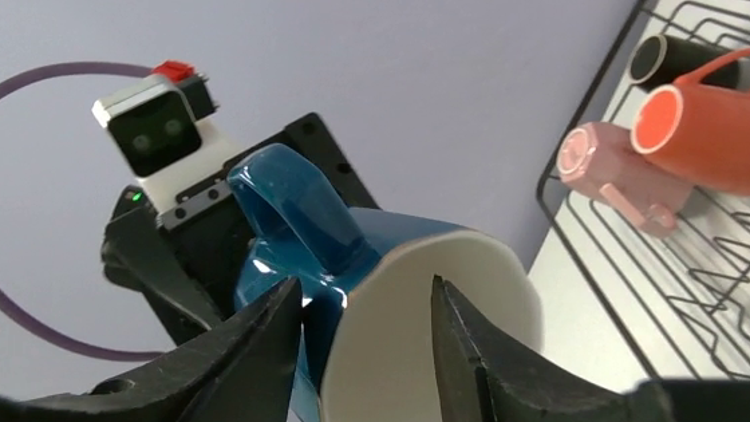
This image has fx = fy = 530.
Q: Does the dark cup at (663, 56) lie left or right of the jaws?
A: Right
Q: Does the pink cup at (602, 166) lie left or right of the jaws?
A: Right
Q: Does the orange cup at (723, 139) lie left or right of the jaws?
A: Right
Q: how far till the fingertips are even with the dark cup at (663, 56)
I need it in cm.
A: 33.9 centimeters
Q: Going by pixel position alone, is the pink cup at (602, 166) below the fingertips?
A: No
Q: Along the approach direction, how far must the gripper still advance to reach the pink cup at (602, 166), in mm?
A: 276 millimeters
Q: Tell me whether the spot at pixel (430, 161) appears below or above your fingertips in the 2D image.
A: Above
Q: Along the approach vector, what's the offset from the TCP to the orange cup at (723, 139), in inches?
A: 9.0 inches
